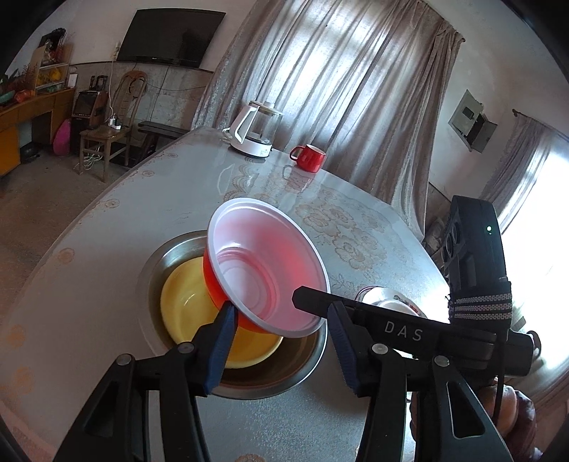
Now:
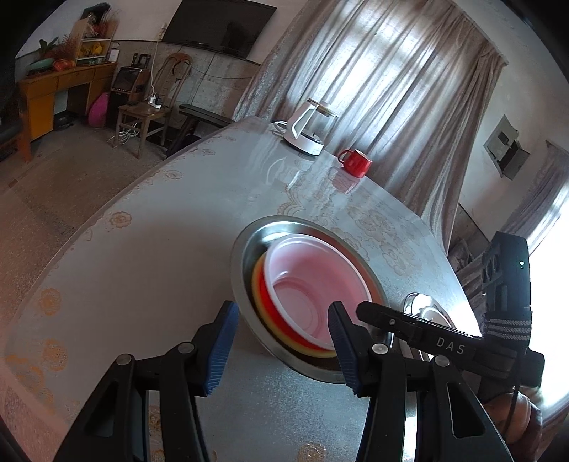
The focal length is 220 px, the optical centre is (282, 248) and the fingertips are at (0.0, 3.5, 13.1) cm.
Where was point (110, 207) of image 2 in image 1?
[59, 243]
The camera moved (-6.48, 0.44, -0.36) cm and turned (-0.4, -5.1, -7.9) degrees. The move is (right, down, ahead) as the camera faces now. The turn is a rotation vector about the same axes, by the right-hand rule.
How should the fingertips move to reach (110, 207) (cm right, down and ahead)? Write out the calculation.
In image 1: (59, 243)
Lens distortion: too large to triangulate
Estimated depth ≈ 18.8 cm
Right of the camera ≈ -19.4 cm
Down from the camera ≈ -4.7 cm
From the fingertips = (right, down, depth) − fingertips = (-19.4, -4.7, 18.8) − (0.0, 3.5, 13.1) = (-19.4, -8.2, 5.7) cm
Between the fingers? no
